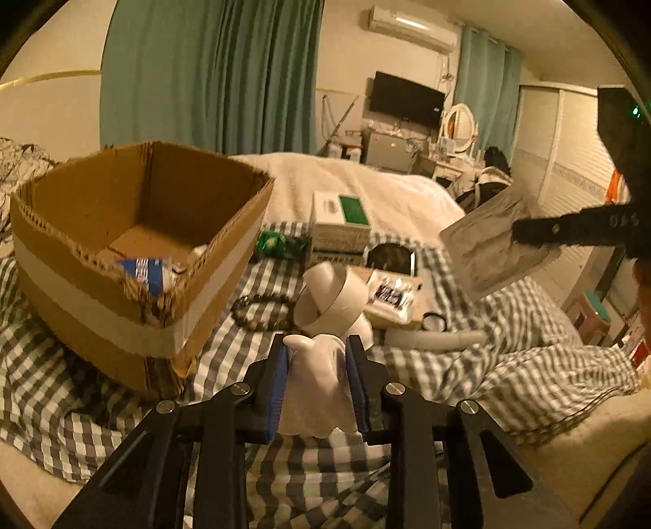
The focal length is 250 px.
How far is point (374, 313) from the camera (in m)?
0.260
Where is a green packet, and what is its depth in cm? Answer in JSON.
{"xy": [274, 245], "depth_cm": 36.1}
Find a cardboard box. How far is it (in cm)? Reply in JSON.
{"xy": [157, 199], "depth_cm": 33.5}
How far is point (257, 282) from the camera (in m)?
0.328
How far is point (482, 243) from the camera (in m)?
0.167
